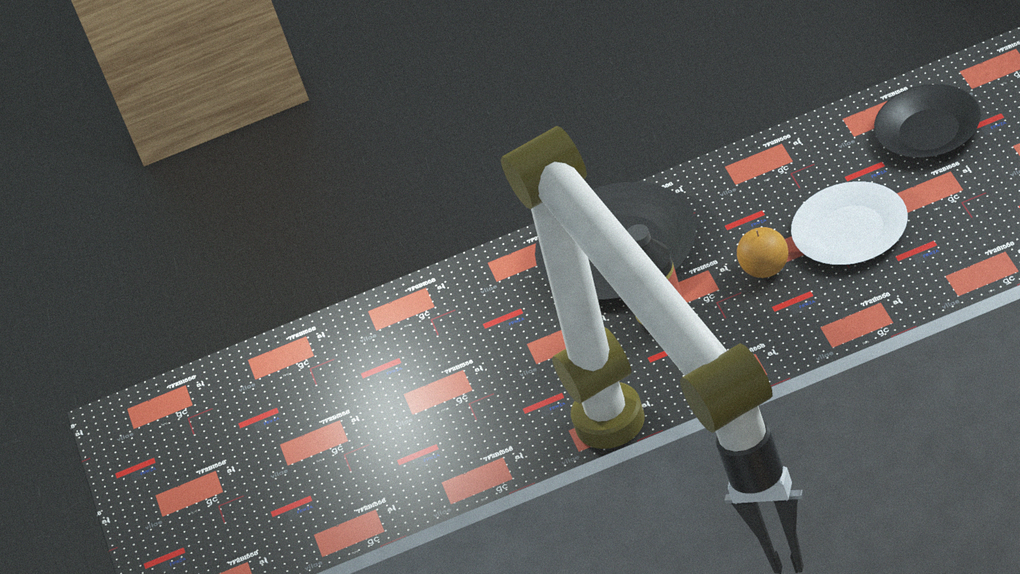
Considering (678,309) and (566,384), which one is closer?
(678,309)

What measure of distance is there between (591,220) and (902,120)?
2.862 feet

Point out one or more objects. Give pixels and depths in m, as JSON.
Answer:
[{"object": "plate", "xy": [927, 120], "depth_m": 4.243}]

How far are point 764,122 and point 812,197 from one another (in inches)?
56.31

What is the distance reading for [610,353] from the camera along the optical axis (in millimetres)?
3888

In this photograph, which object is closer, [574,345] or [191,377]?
[574,345]

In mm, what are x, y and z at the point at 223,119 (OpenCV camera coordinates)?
(-542, -316, 5901)

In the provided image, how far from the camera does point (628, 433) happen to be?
3.95 metres

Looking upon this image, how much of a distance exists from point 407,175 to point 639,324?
168.4cm

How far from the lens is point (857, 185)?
4172mm

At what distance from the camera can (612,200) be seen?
4.27 meters

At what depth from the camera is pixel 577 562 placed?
12.083 feet

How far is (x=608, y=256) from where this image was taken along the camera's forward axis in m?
3.49

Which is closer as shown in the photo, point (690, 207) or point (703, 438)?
point (703, 438)

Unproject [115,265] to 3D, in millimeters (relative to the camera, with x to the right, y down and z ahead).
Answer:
(-726, -40, 5738)

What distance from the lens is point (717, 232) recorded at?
4194mm

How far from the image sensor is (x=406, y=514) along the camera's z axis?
13.015 feet

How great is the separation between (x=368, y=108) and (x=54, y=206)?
2.043ft
